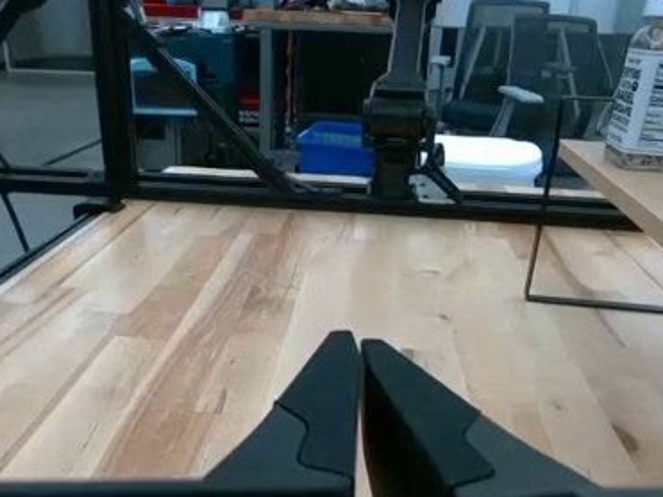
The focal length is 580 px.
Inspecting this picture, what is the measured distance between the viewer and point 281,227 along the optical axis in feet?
2.28

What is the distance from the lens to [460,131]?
10.769 feet

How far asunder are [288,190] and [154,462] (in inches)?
19.07

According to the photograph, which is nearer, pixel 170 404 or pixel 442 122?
pixel 170 404

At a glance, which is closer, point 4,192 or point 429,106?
point 429,106

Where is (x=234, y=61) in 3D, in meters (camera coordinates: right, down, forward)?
(-0.430, -0.826, 2.565)

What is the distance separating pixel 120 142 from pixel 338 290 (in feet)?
1.29

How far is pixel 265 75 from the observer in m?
2.70

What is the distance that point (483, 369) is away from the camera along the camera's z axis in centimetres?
43.3

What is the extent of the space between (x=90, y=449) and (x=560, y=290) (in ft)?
1.45

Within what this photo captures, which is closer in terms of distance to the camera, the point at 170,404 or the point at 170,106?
the point at 170,404

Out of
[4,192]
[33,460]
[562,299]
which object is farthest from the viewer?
[4,192]

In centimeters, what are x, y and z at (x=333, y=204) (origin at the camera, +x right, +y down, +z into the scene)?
(0.1, -5.7, 76.0)

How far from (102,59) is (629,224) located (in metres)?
0.69

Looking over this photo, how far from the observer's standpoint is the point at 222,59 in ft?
8.24

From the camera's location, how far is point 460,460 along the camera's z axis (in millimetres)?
63

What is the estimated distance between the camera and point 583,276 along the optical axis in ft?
1.98

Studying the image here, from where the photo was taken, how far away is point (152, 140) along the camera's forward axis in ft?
9.11

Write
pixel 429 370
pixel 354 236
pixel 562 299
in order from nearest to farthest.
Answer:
1. pixel 429 370
2. pixel 562 299
3. pixel 354 236

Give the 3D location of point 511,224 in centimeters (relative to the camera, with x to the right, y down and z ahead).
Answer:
(22.8, -3.0, 74.8)

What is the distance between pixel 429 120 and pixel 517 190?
0.25 meters

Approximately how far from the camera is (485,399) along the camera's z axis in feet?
1.30

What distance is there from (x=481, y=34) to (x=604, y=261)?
3.19m
